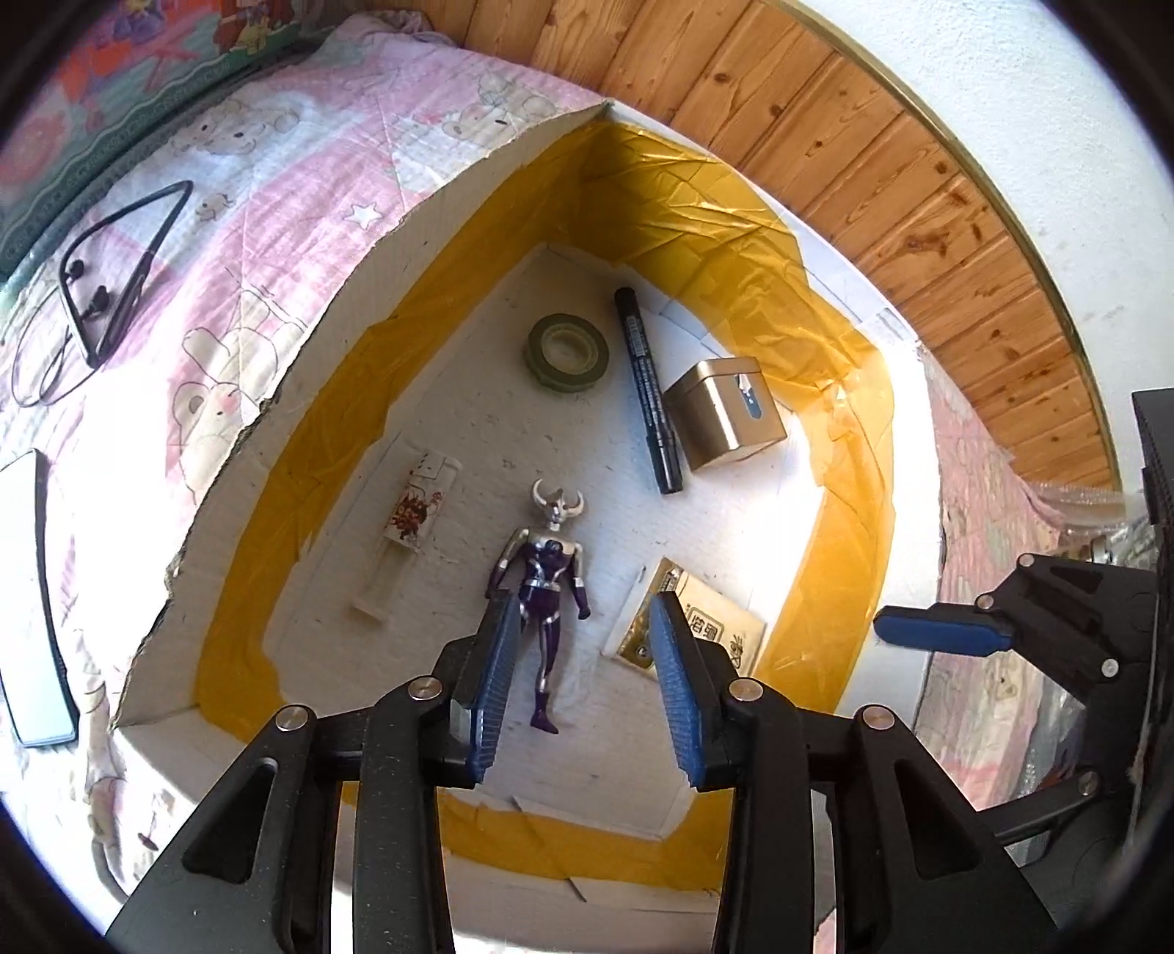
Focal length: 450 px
Any idea how far the tape roll @ (564,346) is from the black marker @ (662,442)? Use meters.
=> 0.076 m
Is the breadth of the tape roll smaller than 0.03 m?
=> no
Where along the depth axis is the tape roll, counting from the camera? Use meters.
=> 0.245 m
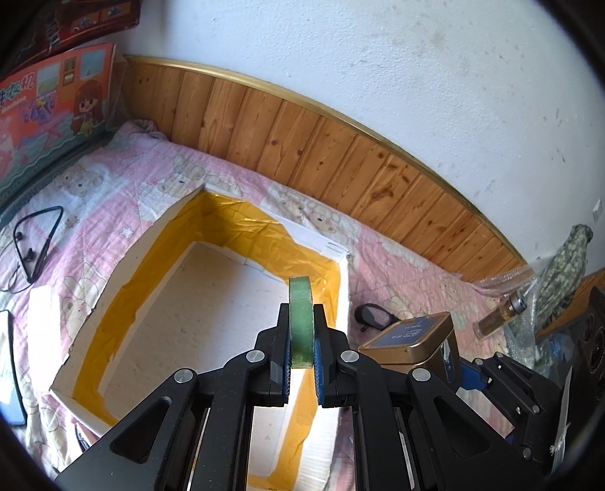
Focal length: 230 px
Where along the depth axis is the green tape roll, counting from the camera? Use meters.
=> 0.111 m
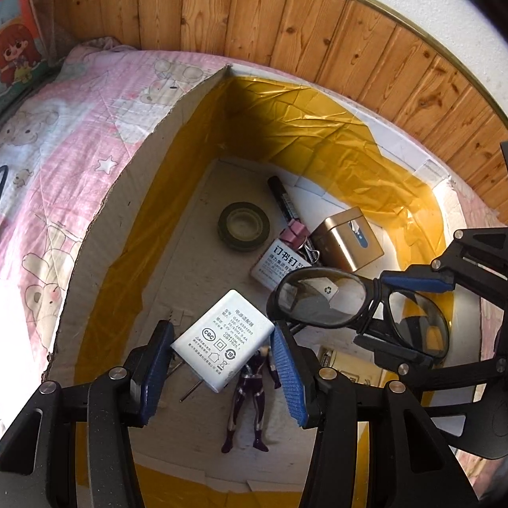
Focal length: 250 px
Where along the depth axis is the white plug-in charger @ (224,337), counting from the camera? Use meters.
=> 0.106 m
